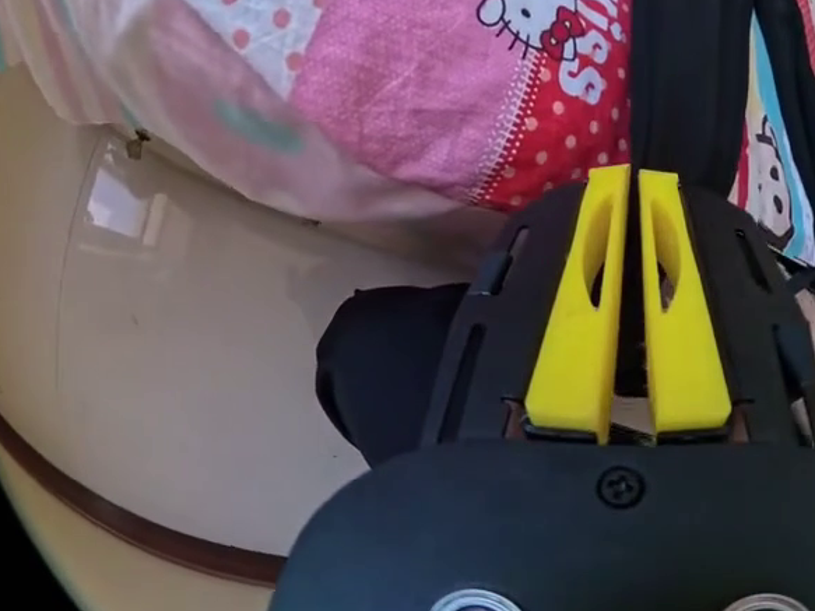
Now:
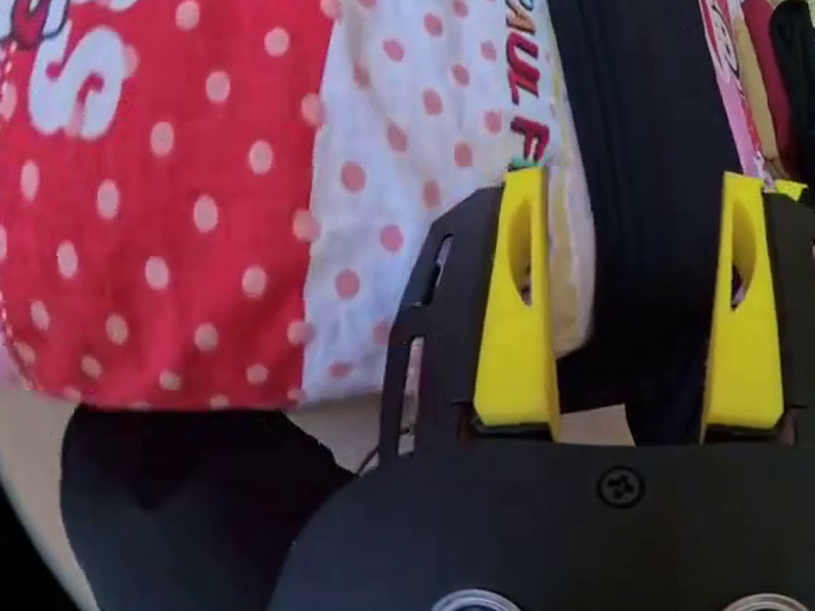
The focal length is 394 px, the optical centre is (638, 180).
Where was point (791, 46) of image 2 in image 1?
out of view
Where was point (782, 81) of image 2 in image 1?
out of view
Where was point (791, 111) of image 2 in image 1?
out of view
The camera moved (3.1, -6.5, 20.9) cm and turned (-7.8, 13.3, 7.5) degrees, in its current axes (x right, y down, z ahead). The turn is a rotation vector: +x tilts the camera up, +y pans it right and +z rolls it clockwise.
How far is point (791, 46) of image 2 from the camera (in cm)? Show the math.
Match in image 1: out of view, so can't triangulate
Estimated depth ~ 68.7 cm
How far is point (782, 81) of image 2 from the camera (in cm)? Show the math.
Match in image 1: out of view, so can't triangulate
Estimated depth ~ 68.0 cm
